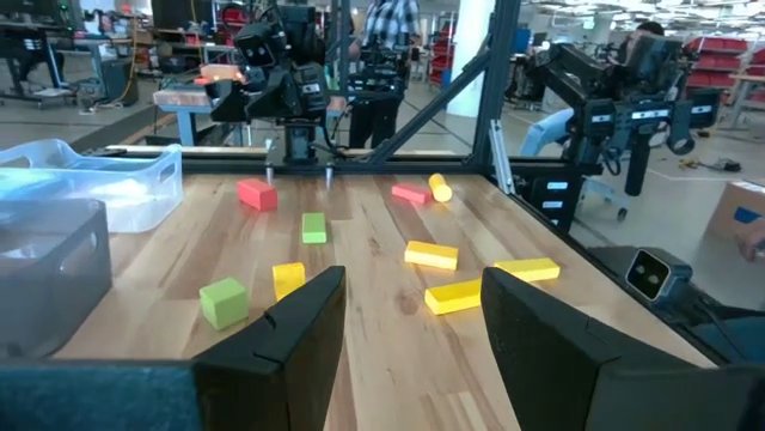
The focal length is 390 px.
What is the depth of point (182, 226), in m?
0.51
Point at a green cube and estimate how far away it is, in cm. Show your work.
Pixel: (221, 295)
Edge pixels: (202, 312), (247, 295)
Size in the image = √((247 - 202)² + (312 - 295)²) = 48 px
Real size ≈ 4.1 cm
Depth = focal length · real size / size in the image = 390 · 4.1 / 48 = 33.3 cm
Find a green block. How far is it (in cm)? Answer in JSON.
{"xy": [314, 225], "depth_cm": 51.2}
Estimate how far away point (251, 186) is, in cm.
58.1
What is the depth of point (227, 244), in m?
0.48
